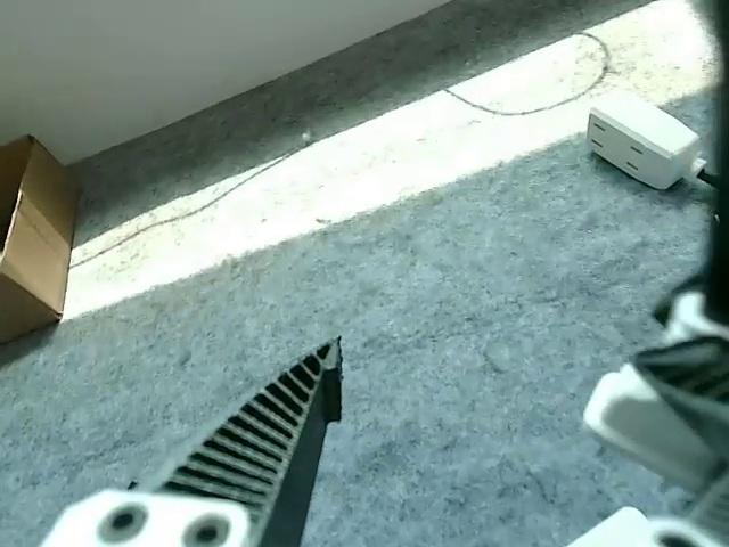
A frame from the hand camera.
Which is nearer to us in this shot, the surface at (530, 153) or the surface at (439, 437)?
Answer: surface at (439, 437)
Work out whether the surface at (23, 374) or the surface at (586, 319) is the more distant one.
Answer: surface at (23, 374)
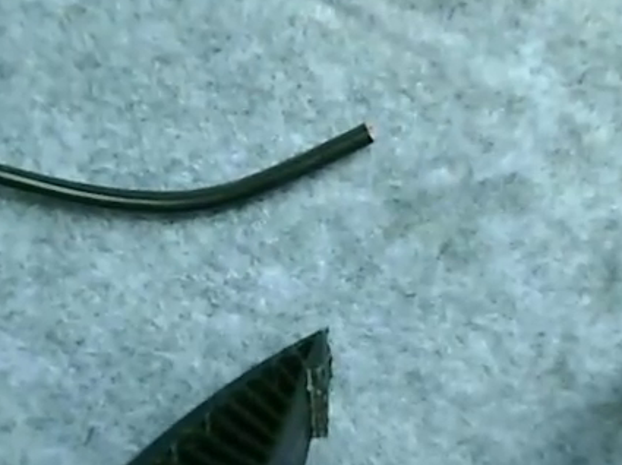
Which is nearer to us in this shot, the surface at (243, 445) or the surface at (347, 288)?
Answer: surface at (243, 445)
